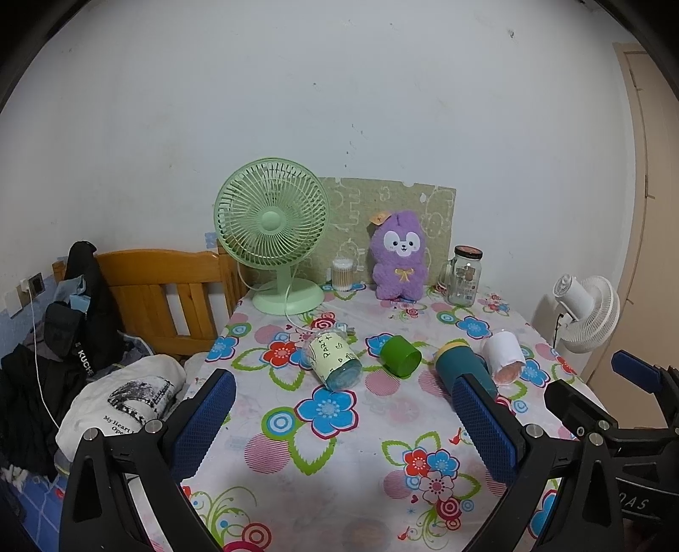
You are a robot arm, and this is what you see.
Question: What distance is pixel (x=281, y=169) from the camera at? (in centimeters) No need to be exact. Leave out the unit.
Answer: 41

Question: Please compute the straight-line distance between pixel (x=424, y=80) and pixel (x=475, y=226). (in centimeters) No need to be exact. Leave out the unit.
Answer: 45

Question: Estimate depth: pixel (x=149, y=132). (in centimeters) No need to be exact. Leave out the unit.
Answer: 48

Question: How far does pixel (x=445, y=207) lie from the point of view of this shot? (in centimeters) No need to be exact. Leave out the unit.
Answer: 64

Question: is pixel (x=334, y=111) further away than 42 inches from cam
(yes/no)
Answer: No

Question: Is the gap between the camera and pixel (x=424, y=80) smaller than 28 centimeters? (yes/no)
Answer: No

